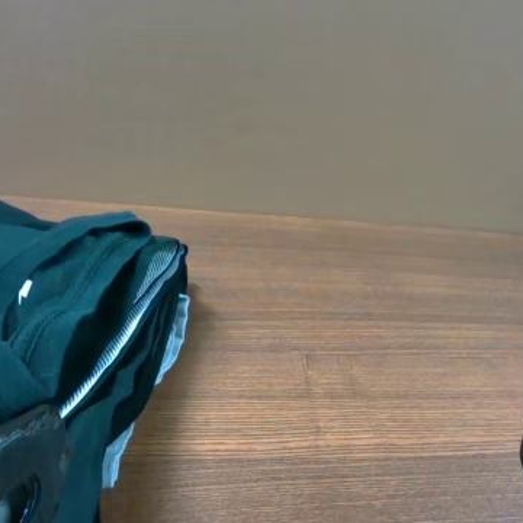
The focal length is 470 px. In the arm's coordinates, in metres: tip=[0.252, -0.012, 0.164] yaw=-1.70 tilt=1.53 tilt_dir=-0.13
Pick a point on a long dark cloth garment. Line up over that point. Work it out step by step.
Long dark cloth garment: at (5, 307)
Going straight down, the gripper lands: below the picture
Offset right in the picture: about -0.150 m
Offset up in the picture: about 0.146 m
Picture right, in the arm's axes = (cos(yaw), sin(yaw)) = (cos(-1.70), sin(-1.70)) = (-0.129, -0.992)
Picture up, in the arm's axes = (-sin(yaw), cos(yaw)) = (0.992, -0.129)
Move = offset right * picture right + offset up * picture up = -0.150 * (-0.129, -0.992) + 0.146 * (0.992, -0.129) = (0.164, 0.130) m
New position = tip + move = (0.252, -0.012) + (0.164, 0.130) = (0.416, 0.118) m
Length of the move = sqrt(0.164^2 + 0.130^2) = 0.209 m
Already lined up (within 0.02 m)? 0.209 >= 0.02, so no
